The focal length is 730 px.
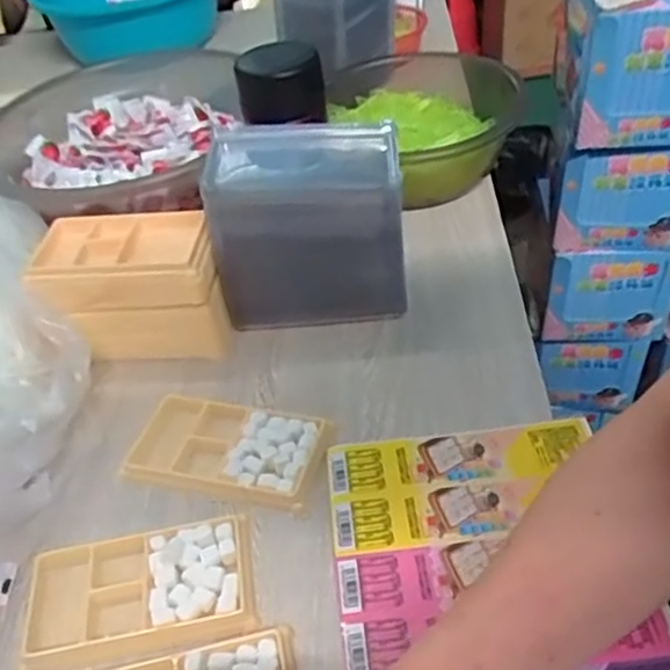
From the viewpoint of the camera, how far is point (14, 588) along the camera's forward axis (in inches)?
17.55

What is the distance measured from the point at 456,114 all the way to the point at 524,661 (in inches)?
24.35

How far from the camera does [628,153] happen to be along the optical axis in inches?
29.86

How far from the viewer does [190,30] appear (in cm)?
116.3

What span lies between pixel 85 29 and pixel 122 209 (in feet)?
1.864

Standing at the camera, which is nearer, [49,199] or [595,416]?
[49,199]

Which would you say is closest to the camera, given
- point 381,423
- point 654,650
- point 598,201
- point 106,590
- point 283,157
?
point 654,650

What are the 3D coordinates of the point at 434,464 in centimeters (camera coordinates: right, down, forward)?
(6.5, 8.5, 47.6)

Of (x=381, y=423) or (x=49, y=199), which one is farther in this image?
(x=49, y=199)

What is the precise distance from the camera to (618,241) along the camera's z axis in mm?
830

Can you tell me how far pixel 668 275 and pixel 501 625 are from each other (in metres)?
0.650

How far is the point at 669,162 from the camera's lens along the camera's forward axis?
2.498ft

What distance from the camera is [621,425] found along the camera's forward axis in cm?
36.1

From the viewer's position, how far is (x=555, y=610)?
319 mm

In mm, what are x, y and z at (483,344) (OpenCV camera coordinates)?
(115, 8, 566)

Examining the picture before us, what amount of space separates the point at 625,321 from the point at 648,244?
0.364ft

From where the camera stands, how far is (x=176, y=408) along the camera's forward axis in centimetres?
53.9

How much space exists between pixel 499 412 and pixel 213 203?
0.249 metres

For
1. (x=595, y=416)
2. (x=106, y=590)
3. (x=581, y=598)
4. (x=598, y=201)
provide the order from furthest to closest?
(x=595, y=416)
(x=598, y=201)
(x=106, y=590)
(x=581, y=598)

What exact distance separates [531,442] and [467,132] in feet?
1.334

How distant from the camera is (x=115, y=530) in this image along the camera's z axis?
48.0 cm

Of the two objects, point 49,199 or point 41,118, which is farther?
point 41,118

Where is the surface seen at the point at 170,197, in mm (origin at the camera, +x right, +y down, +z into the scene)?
(-142, -119, 636)
